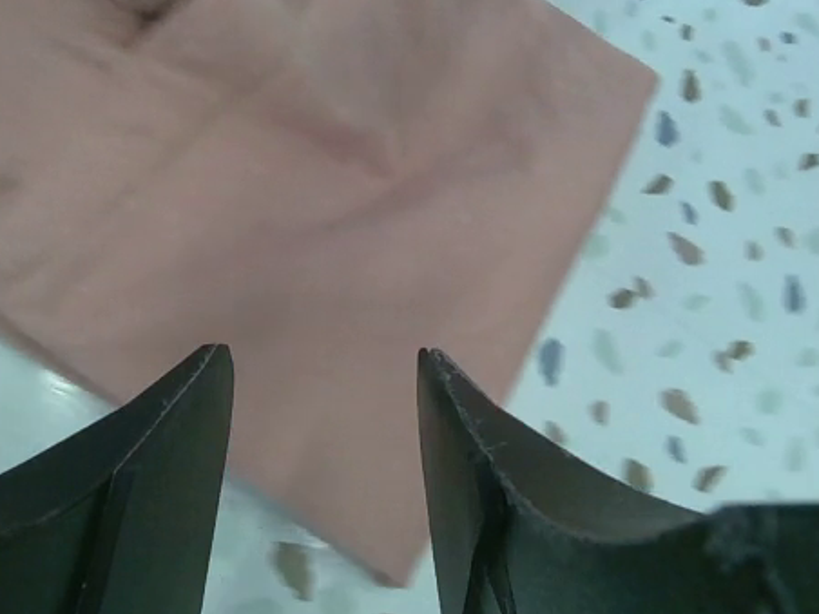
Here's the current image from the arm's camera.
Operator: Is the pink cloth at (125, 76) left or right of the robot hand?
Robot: left
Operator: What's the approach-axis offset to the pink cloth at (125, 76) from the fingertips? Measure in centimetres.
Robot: 13.8 centimetres
